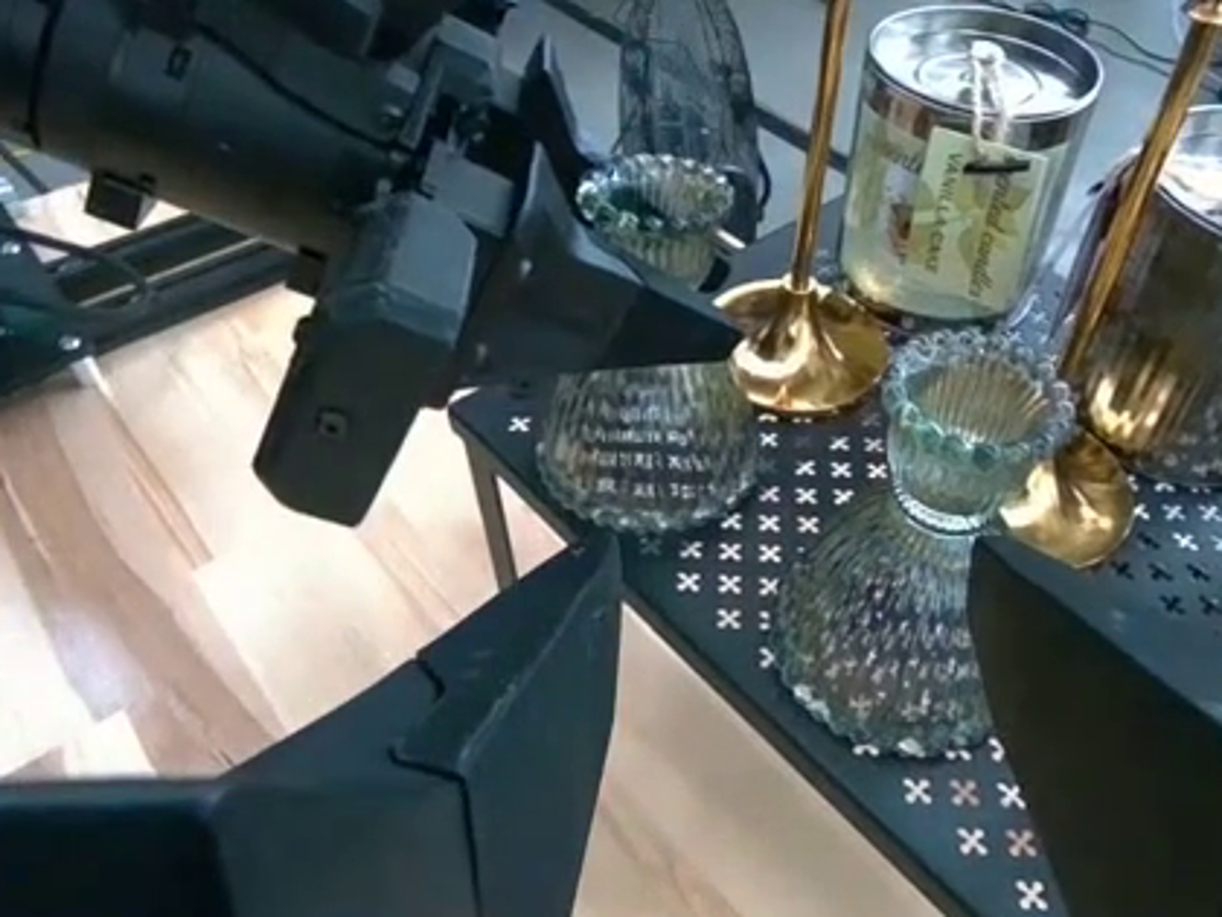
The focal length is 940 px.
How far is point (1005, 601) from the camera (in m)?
0.095
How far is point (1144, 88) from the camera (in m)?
2.773
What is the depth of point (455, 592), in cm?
42.0
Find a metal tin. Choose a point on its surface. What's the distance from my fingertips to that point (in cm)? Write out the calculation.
Where the fingertips would meet: at (815, 572), depth ≈ 10.9 cm
Metal tin: at (979, 85), depth ≈ 28.7 cm
Ahead = object depth − fingertip depth = 28.7 − 10.9 = 17.8 cm
Right of the fingertips ≈ 6.7 cm
Down from the fingertips ≈ -11.8 cm
Total distance = √(ahead² + right² + down²) = √(17.8² + 6.7² + (-11.8)²) = 22.4 cm
